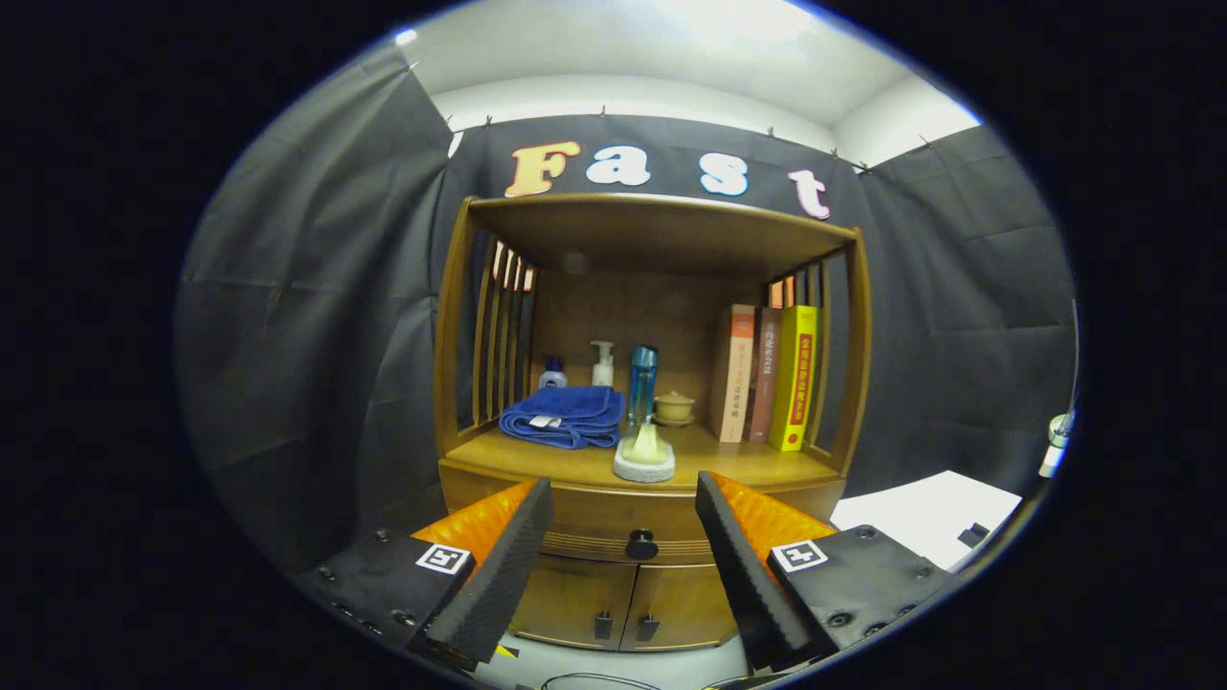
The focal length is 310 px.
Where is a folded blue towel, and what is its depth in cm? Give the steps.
Pixel: (564, 416)
Opposite edges: (499, 417), (622, 417)
Apparent size = 622 − 499 = 123 px
Actual size ≈ 20.2 cm
Depth = focal length × actual size / apparent size = 310 × 20.2 / 123 = 50.9 cm
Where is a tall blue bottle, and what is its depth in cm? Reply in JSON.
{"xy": [641, 381], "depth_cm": 66.2}
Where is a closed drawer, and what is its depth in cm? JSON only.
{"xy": [613, 523], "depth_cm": 33.8}
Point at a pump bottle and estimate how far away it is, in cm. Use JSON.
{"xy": [602, 364], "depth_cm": 68.4}
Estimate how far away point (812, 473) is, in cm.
35.7
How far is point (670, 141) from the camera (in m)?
1.207
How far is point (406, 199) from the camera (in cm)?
83.9
